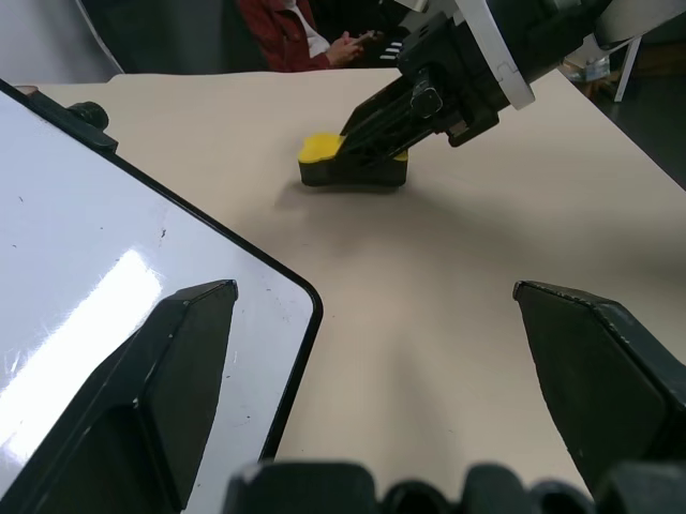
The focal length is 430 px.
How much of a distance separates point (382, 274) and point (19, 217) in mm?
155

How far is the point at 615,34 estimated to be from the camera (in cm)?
17.5

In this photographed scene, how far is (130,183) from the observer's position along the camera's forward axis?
0.178 m

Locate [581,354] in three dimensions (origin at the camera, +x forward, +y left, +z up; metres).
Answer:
(0.076, -0.044, -0.017)

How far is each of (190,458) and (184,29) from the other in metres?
0.949

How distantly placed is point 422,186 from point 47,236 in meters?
0.217

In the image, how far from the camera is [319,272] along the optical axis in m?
0.223

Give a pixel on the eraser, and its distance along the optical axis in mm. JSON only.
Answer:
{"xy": [322, 165], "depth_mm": 262}

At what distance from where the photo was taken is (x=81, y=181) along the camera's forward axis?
165 millimetres

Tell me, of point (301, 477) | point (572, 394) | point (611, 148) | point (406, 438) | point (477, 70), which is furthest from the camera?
point (611, 148)

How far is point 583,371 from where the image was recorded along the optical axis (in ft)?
0.246

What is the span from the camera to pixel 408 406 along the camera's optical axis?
165 mm

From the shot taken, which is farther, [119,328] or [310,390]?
[310,390]

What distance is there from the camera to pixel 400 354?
18.4cm

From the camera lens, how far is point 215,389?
0.087 metres

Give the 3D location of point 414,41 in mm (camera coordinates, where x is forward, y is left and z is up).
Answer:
(206, -36, 107)

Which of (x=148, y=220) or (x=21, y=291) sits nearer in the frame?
(x=21, y=291)
